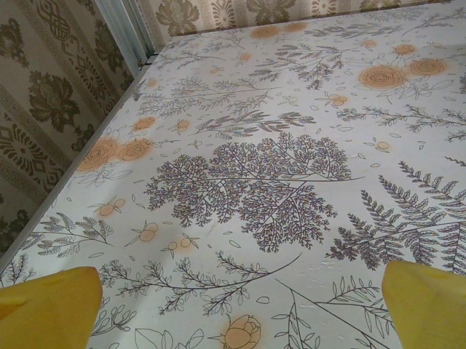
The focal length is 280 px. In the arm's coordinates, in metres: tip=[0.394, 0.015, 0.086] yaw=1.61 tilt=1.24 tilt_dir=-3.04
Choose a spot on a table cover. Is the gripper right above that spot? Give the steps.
Table cover: at (279, 160)
Spot straight below the gripper: (265, 337)
Gap right in the image ~ 0.021 m
Gap up in the image ~ 0.121 m
Image right, in the arm's axes = (cos(yaw), sin(yaw)) = (cos(1.61), sin(1.61)) = (-0.039, 0.999)
Image up, in the arm's axes = (-sin(yaw), cos(yaw)) = (-0.999, -0.039)
Move = gap right * image right + gap up * image up = 0.021 * (-0.039, 0.999) + 0.121 * (-0.999, -0.039) = (-0.122, 0.016) m
New position = tip + move = (0.394, 0.015) + (-0.122, 0.016) = (0.272, 0.031) m
Length of the move = sqrt((-0.122)**2 + 0.016**2) = 0.123 m
Lined up (within 0.02 m)? 0.123 >= 0.02, so no
